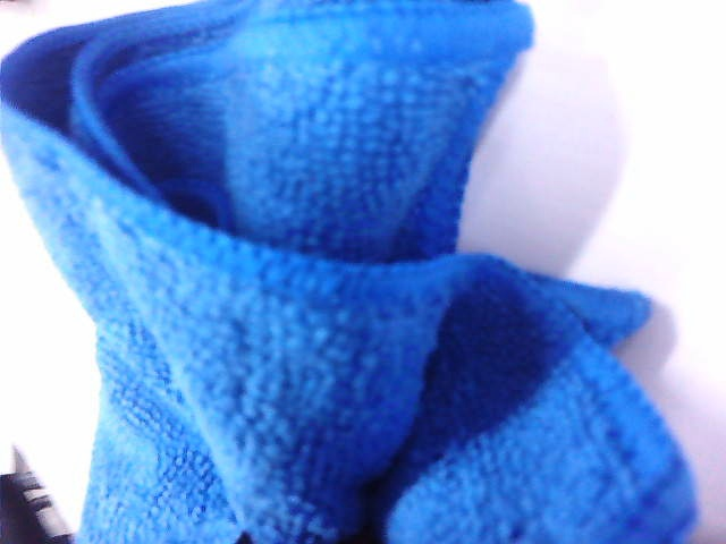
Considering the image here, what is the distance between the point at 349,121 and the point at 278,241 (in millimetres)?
21

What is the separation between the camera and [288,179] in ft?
0.262

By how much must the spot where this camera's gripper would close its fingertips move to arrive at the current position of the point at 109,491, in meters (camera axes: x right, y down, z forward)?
(-0.039, 0.004, 0.001)

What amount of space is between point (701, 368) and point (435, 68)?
0.056 meters

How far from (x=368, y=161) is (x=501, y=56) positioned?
27 millimetres

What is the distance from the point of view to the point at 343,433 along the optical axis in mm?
78

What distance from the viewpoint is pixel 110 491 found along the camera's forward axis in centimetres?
9.6

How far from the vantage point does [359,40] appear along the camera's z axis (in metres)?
0.074

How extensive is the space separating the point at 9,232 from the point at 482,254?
0.232 meters

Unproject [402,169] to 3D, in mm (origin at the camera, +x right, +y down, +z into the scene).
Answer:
(5, -16, 80)

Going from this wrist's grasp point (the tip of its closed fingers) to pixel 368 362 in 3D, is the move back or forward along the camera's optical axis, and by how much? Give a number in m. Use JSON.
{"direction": "back", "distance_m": 0.023}

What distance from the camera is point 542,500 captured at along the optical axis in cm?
7.4

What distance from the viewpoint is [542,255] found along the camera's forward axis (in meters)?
0.079

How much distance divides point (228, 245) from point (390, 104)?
32mm

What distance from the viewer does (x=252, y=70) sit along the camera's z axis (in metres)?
0.078

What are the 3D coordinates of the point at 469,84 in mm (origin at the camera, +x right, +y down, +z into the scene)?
(16, -29, 81)

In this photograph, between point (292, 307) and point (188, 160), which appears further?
point (188, 160)

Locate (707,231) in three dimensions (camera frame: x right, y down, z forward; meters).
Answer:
(0.044, -0.005, 0.067)

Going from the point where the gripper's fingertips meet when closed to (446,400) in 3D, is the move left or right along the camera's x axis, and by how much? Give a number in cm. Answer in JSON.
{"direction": "right", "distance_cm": 2.1}

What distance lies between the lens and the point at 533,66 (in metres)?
0.075

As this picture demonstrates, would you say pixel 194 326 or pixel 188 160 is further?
pixel 188 160

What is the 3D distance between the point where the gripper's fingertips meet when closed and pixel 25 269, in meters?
0.197

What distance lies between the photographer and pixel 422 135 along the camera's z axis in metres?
0.079

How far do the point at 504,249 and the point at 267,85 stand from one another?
4.5 cm
